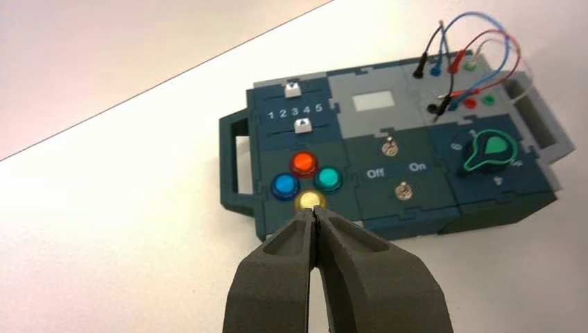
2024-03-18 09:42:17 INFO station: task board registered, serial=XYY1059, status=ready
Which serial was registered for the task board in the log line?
The task board was registered with serial XYY1059.
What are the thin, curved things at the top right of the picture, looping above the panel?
They are coloured cables with plugs on their ends, connected to the panel.
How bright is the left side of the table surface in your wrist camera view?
Very bright, nearly washed out
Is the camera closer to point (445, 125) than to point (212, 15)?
Yes
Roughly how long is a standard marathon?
About 42.2 kilometres
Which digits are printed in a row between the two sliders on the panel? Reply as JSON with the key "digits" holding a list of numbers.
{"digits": [1, 2, 3, 4, 5]}
